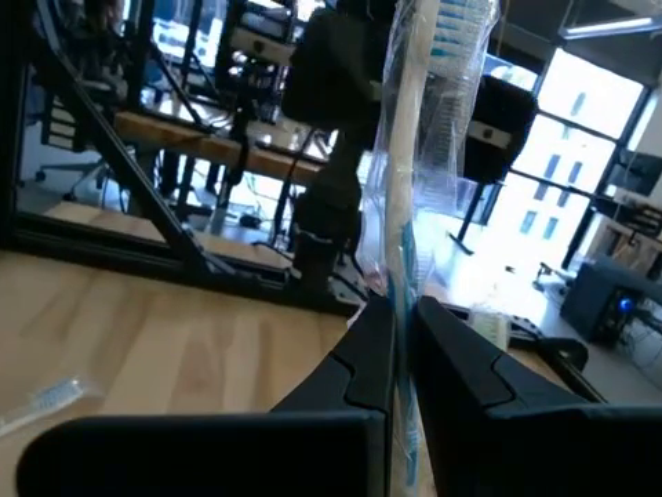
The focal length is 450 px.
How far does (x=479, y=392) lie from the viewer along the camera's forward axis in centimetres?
6.2

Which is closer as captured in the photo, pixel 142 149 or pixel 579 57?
pixel 142 149

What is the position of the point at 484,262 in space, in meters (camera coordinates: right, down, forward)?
(1.345, 0.126, 3.822)

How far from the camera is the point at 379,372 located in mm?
68

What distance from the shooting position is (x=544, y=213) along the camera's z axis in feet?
15.065

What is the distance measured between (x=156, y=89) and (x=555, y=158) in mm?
4129

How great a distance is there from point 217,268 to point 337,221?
0.518 ft

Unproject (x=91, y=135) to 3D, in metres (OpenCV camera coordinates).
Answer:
(-0.252, -0.119, 0.492)

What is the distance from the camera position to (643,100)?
4.309m

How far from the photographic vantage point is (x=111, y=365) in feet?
1.284

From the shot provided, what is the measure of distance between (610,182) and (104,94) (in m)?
3.730

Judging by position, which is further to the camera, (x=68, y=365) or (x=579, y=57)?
(x=579, y=57)

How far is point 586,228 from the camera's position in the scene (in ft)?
13.214

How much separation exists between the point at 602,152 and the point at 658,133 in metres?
0.543

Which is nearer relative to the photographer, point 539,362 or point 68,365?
point 68,365

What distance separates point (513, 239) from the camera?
4629 millimetres

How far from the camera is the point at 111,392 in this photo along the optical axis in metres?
0.362
